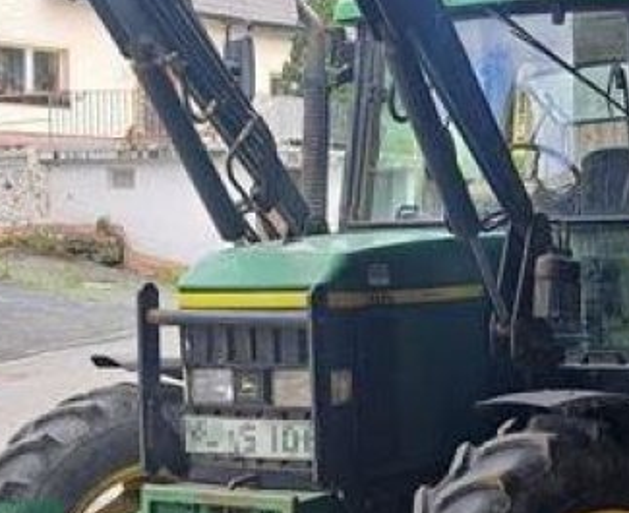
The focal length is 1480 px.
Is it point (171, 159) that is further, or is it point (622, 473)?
point (171, 159)

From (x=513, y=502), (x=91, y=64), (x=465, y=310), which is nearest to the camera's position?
(x=513, y=502)

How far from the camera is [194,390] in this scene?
4.31 meters

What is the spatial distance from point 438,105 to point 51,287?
1480 cm

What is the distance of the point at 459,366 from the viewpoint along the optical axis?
14.0ft

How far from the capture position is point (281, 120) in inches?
975

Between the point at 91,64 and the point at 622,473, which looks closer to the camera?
the point at 622,473

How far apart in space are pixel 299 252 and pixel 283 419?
48 cm

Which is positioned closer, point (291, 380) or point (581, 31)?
point (291, 380)

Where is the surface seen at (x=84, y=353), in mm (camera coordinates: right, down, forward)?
(-2181, 922, 14529)

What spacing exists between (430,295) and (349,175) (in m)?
1.14

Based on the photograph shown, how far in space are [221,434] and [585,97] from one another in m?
1.66

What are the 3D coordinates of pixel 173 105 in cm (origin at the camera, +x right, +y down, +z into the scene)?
(-44, -47, 469)

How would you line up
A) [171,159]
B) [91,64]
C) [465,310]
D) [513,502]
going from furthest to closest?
[91,64] > [171,159] > [465,310] > [513,502]

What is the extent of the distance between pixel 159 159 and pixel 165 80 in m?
17.4

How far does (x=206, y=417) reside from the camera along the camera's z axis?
14.1 feet

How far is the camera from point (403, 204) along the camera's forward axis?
5084 mm

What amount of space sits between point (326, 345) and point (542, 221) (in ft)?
2.63

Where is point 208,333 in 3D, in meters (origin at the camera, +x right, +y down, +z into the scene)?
(-0.30, 0.22, 4.27)

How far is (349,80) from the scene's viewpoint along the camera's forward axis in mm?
5258

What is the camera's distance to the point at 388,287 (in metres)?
4.09

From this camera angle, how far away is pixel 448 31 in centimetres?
403

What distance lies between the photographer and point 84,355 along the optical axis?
47.6ft
